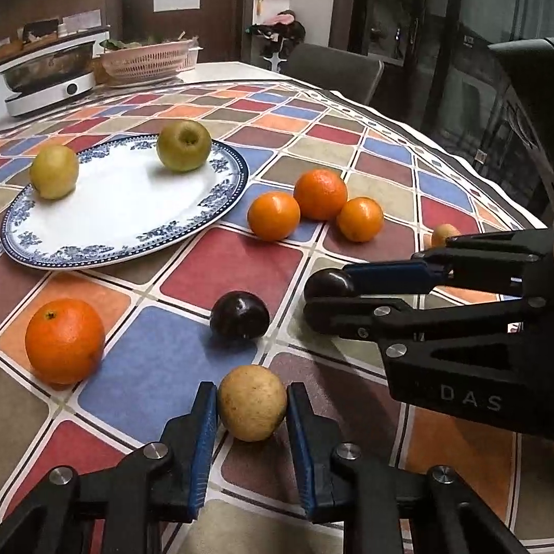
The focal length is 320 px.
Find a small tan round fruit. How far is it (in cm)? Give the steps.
Location: (253, 394)
Edge pixels: (252, 365), (252, 441)
Size in pixels = 441 - 365 = 76 px
Actual size: about 2.7 cm
Distance = focal length * actual size / size in pixels = 320 * 2.7 / 76 = 11.4 cm
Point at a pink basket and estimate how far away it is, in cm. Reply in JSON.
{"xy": [155, 62], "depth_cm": 53.7}
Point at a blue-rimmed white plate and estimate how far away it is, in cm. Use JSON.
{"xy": [126, 210], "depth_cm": 22.2}
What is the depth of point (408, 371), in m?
0.084
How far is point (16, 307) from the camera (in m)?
0.162
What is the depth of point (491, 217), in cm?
27.1
